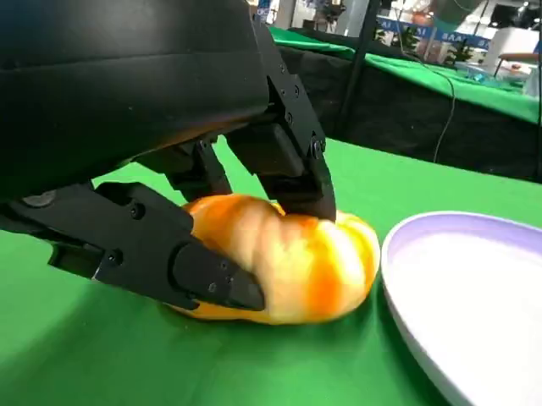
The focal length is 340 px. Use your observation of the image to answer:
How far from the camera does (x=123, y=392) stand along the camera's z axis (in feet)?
0.383

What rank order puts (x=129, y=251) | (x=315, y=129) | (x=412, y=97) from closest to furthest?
(x=129, y=251), (x=315, y=129), (x=412, y=97)

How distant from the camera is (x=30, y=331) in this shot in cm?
13.1

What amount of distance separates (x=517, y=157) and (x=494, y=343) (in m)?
0.762

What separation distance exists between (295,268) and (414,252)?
11.6 centimetres

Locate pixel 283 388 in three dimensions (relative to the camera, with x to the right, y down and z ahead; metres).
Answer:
(0.003, 0.071, 0.128)

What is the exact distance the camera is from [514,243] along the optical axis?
241mm

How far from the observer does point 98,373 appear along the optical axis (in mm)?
121

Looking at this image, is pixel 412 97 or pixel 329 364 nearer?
pixel 329 364

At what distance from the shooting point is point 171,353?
0.438 feet

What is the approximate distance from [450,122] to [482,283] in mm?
666

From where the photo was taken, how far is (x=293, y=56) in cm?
77.2

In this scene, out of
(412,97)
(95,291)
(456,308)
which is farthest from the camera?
(412,97)

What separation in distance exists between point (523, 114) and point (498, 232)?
63.9cm

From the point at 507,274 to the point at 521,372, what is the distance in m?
0.087

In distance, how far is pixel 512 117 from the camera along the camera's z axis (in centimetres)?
72.3

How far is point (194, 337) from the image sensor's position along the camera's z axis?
0.142 m

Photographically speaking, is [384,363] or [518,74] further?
[518,74]

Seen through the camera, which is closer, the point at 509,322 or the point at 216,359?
the point at 216,359

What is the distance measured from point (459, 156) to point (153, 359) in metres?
0.837

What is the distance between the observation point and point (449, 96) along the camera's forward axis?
0.742 metres

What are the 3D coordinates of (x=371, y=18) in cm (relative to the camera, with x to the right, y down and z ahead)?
(19.6, -38.4, 67.8)

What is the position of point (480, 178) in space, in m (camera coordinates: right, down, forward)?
(0.261, -0.033, 0.422)
